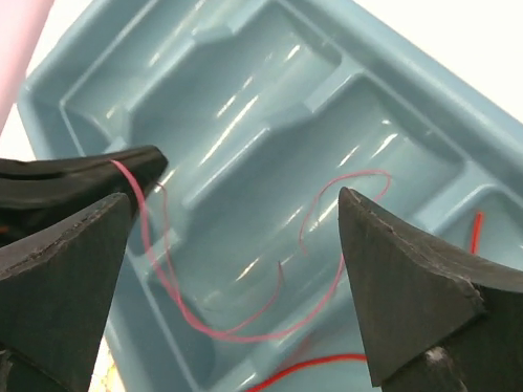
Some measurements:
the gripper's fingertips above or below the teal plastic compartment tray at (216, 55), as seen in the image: Below
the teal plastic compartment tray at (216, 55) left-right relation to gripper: Left
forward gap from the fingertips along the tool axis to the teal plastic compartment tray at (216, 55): 9in
